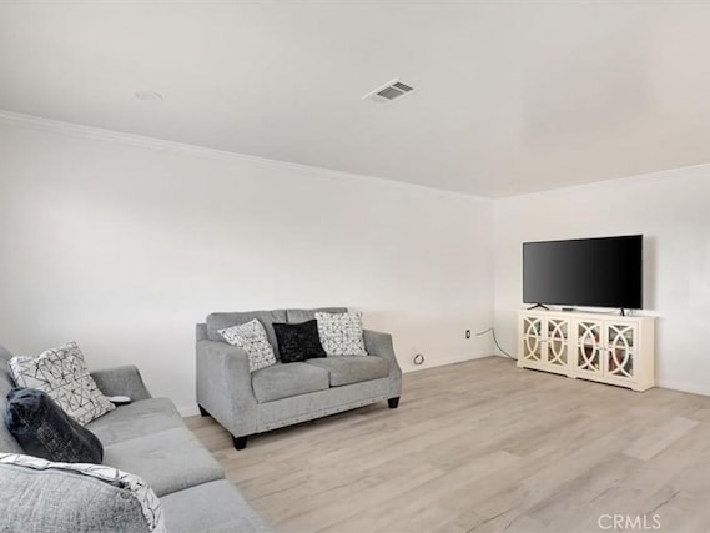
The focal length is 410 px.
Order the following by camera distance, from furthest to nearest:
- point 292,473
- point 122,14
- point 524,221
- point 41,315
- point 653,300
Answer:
point 524,221 → point 653,300 → point 41,315 → point 292,473 → point 122,14

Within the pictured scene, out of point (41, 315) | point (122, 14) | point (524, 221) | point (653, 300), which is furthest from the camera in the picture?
point (524, 221)

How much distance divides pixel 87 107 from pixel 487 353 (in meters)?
5.45

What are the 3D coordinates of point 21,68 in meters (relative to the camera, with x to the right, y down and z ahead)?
(-1.80, -1.08, 2.31)

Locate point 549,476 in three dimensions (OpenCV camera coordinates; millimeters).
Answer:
(1179, 1267, 2444)

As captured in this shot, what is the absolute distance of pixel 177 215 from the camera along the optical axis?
3617 mm

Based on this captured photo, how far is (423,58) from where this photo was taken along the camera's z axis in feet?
6.90

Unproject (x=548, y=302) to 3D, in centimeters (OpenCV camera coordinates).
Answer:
(243, 45, 506)

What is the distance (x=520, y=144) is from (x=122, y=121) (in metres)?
3.14

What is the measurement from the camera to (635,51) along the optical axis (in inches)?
78.8

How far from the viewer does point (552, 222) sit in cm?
536

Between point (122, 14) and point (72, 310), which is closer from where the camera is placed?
point (122, 14)

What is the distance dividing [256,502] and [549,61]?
2.83 metres

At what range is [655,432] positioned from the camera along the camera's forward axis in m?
3.08

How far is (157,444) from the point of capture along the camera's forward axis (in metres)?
1.88

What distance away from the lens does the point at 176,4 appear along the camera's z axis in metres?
1.73

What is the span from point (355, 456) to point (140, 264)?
2296mm

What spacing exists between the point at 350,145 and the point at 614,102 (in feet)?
6.50

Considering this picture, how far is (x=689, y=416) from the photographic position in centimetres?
342

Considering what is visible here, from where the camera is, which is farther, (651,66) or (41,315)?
(41,315)

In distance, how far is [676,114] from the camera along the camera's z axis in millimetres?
2770

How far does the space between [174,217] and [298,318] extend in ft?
4.62

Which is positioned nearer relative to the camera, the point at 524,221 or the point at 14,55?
the point at 14,55
